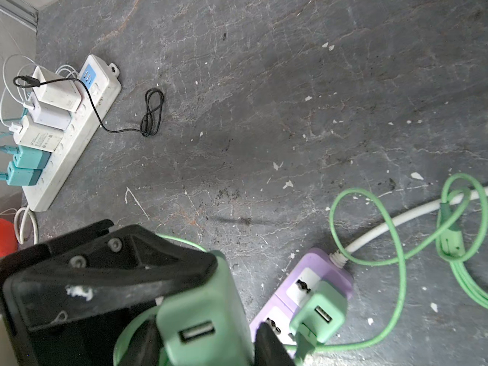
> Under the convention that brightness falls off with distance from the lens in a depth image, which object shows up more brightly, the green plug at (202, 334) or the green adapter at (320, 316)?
the green plug
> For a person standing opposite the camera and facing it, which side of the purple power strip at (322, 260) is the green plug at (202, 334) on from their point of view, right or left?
right
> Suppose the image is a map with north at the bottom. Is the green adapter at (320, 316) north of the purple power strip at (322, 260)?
yes
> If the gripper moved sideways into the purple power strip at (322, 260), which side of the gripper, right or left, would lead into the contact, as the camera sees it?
right
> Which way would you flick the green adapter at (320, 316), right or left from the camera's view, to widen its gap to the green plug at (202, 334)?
right
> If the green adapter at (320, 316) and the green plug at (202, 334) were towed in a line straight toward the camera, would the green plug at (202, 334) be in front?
yes
